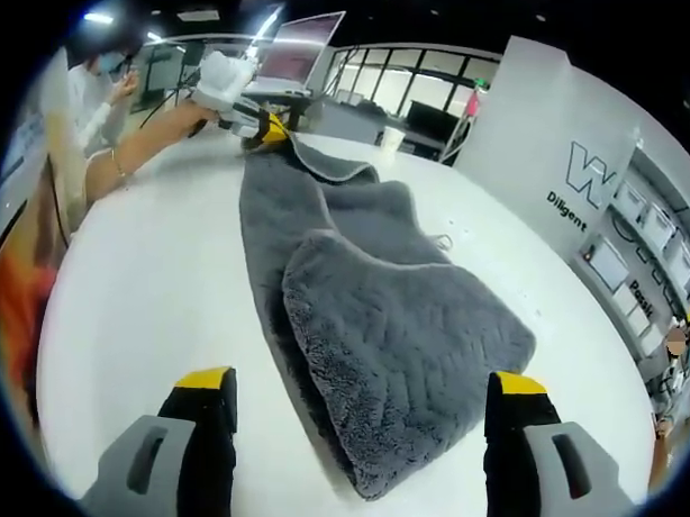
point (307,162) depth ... 0.355m.
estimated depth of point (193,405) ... 0.064m.
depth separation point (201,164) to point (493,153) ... 1.718m.
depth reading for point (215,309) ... 0.155m.
